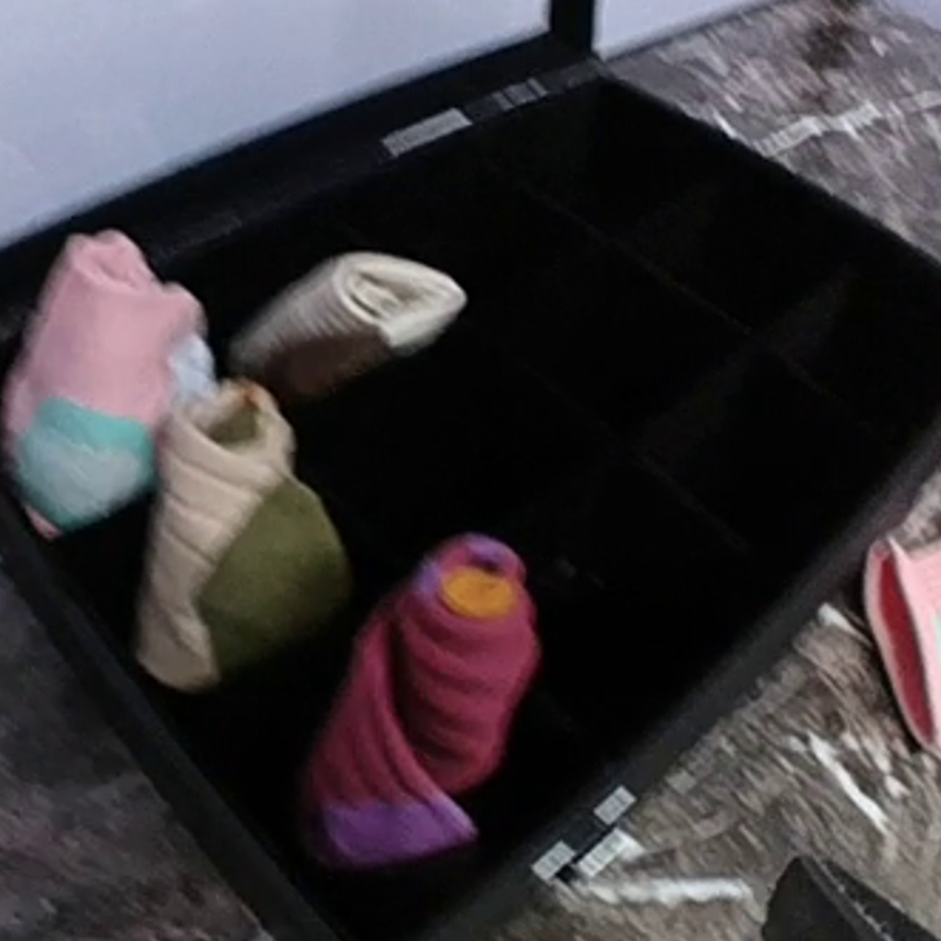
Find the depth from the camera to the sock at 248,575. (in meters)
approximately 0.27 m

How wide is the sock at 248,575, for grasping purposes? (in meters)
approximately 0.05 m

